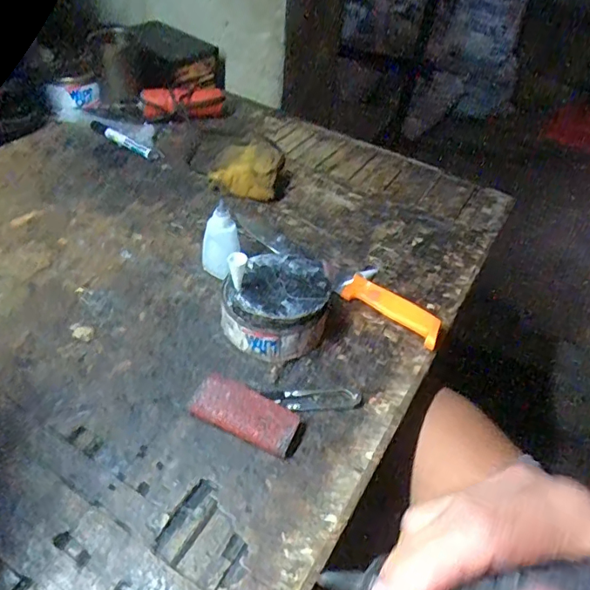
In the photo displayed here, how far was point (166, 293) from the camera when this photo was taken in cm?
53.9

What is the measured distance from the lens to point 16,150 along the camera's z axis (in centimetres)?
72.6

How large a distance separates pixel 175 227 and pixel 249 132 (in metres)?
0.270

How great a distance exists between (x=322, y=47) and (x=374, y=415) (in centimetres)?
63.3

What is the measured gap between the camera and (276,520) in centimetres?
37.5

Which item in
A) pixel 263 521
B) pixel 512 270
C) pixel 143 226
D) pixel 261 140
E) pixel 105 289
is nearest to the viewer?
pixel 263 521

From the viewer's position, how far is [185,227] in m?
0.620

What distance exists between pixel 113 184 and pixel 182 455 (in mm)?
426

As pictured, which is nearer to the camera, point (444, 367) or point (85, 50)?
point (444, 367)

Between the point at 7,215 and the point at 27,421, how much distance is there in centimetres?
32.0

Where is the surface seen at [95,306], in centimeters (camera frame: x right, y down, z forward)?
(-20.7, 1.2, 51.6)

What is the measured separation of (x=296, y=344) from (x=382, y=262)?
19.3 centimetres

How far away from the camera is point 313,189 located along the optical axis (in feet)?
2.336

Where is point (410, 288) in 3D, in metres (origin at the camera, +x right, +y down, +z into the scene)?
(0.134, -0.007, 0.581)

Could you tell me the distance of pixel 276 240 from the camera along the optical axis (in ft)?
2.021

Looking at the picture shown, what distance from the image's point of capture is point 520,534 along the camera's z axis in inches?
6.18

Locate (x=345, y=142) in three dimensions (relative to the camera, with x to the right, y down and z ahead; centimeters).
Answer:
(8.5, -25.6, 83.9)

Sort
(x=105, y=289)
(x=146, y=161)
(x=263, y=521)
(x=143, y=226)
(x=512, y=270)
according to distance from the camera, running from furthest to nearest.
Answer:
(x=146, y=161), (x=143, y=226), (x=105, y=289), (x=512, y=270), (x=263, y=521)

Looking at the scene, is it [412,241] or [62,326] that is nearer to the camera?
[62,326]

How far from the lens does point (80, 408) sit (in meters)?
0.430

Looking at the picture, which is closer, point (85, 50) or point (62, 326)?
point (62, 326)

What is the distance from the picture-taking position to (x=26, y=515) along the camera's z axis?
14.21 inches

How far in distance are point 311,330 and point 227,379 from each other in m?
0.090
